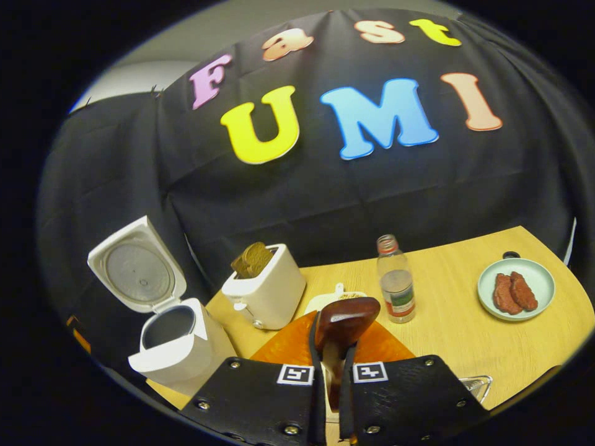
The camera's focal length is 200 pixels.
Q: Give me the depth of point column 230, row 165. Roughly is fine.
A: Roughly 71 cm
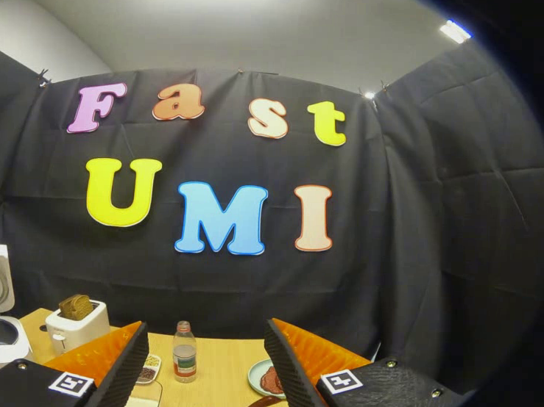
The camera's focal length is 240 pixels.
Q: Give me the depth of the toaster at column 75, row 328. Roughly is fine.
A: Roughly 34 cm
